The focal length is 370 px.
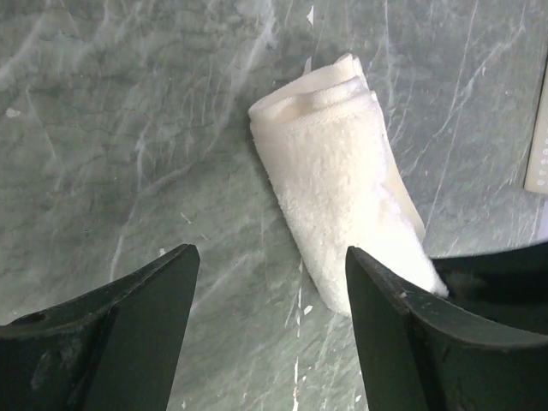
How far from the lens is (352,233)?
215 mm

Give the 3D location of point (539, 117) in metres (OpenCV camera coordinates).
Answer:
(0.381, -0.126, 0.513)

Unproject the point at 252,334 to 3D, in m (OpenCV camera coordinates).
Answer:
(-0.014, 0.086, 0.245)

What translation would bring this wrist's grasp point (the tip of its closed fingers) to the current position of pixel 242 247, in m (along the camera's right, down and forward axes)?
(-0.017, 0.007, 0.077)

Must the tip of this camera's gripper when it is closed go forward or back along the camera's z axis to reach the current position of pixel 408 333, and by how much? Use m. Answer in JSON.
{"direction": "back", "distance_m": 0.076}

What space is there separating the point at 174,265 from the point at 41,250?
76 millimetres

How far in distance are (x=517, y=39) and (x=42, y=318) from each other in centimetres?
53.3

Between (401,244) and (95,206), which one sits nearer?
(95,206)

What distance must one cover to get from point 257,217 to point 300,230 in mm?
28

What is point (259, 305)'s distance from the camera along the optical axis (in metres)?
0.245

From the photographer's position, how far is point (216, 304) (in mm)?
222

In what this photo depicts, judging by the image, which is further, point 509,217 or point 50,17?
point 509,217

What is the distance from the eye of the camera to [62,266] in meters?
0.165

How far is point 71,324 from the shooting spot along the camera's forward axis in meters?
0.071

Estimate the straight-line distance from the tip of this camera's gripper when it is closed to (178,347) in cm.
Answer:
4.9

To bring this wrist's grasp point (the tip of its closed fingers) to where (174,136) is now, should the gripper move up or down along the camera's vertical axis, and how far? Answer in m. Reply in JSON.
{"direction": "up", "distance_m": 0.053}

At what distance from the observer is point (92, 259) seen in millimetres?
172

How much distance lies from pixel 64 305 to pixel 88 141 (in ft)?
0.313

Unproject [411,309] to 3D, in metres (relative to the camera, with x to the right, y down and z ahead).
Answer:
(0.031, 0.023, 0.082)

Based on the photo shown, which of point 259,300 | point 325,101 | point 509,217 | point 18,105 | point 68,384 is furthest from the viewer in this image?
point 509,217

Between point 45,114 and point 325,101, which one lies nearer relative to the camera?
point 45,114

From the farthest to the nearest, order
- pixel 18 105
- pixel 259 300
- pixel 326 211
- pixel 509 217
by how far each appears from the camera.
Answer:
pixel 509 217 > pixel 259 300 > pixel 326 211 > pixel 18 105

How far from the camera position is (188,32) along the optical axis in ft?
0.589

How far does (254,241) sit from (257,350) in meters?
0.079

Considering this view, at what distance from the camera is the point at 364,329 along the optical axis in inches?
4.47

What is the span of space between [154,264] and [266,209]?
121 millimetres

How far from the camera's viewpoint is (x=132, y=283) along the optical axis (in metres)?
0.099
